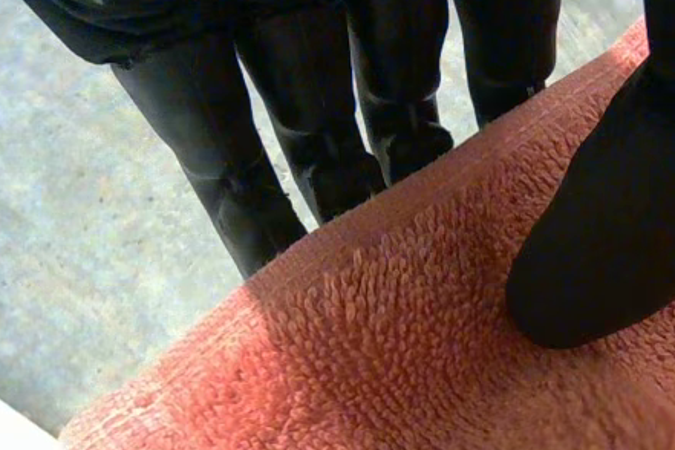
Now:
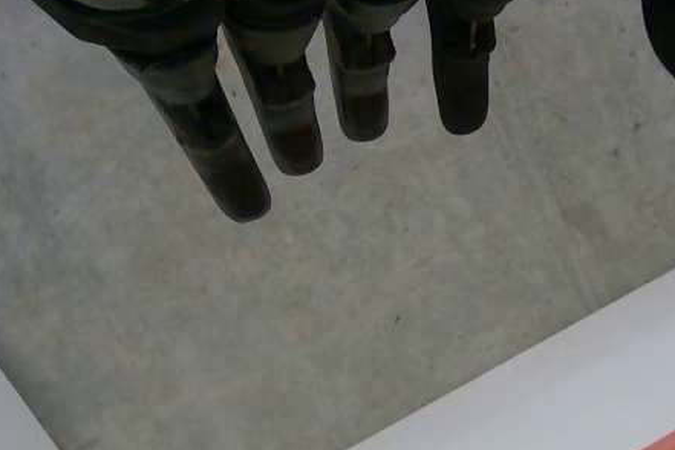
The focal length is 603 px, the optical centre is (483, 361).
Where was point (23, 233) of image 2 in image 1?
out of view
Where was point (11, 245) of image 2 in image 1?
out of view
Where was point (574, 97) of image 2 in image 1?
out of view
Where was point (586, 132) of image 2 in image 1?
out of view
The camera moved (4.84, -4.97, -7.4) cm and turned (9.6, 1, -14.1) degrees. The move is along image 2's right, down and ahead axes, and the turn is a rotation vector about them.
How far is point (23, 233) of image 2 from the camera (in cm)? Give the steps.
Same point in image 1: out of view, so can't triangulate
Depth by eye: about 56.9 cm
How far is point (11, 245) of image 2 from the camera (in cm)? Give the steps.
Same point in image 1: out of view, so can't triangulate
Depth by eye: about 56.9 cm
